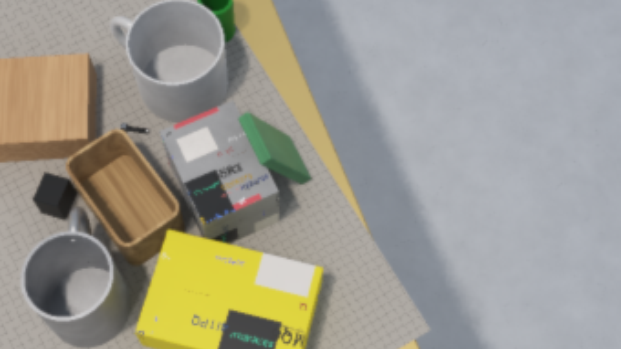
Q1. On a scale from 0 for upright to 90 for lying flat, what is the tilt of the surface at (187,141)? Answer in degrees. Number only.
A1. 90

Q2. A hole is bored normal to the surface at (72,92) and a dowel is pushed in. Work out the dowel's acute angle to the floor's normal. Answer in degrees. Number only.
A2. 0

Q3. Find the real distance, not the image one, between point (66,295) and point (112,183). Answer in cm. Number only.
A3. 11.7

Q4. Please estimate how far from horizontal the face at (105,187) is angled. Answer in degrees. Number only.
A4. 0

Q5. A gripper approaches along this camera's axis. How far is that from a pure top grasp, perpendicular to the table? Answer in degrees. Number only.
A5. 22

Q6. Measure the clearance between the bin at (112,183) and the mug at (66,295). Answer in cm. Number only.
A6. 0.7

